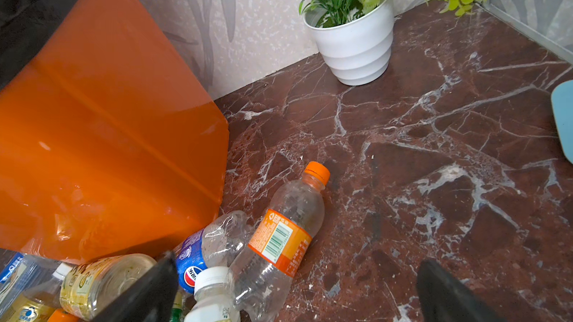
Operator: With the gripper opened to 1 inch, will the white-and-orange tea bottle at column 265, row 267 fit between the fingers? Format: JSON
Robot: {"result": false}
